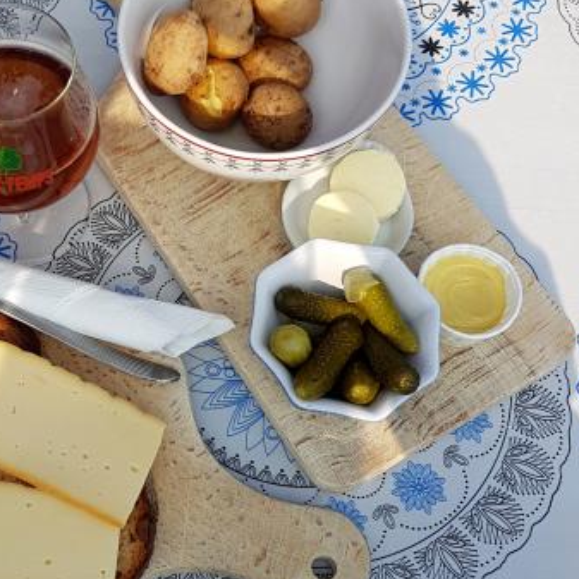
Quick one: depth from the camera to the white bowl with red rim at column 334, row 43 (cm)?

76.9 centimeters

